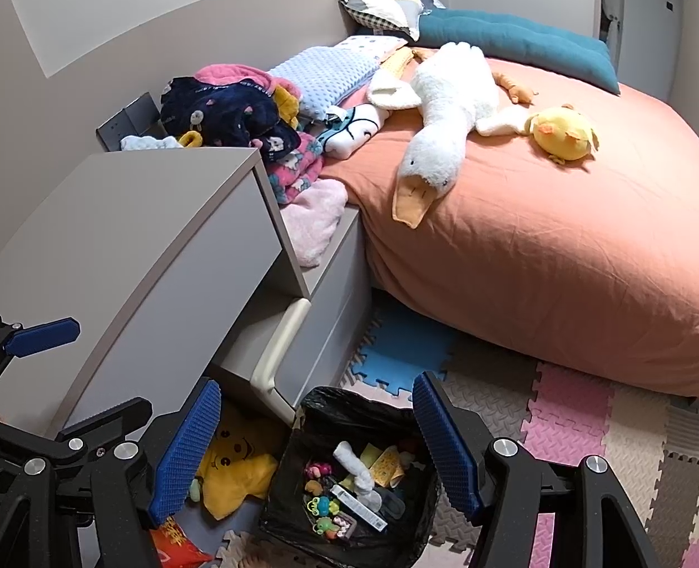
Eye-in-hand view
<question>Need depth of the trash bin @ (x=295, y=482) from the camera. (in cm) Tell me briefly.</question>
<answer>Relative to the camera, the trash bin @ (x=295, y=482) sits at a depth of 72.7 cm.</answer>
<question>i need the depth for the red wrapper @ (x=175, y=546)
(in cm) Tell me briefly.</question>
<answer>The red wrapper @ (x=175, y=546) has a depth from the camera of 62.4 cm.</answer>
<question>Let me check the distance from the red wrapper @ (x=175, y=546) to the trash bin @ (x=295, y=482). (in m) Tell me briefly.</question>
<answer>The estimated distance from the trash bin @ (x=295, y=482) to the red wrapper @ (x=175, y=546) is 0.408 m.</answer>
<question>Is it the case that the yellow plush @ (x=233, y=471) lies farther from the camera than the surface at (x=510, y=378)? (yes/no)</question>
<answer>No</answer>
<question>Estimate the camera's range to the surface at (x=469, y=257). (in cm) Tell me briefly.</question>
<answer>The distance from the camera to the surface at (x=469, y=257) is 74.3 cm.</answer>
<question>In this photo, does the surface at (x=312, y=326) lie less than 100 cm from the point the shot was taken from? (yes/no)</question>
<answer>Yes</answer>
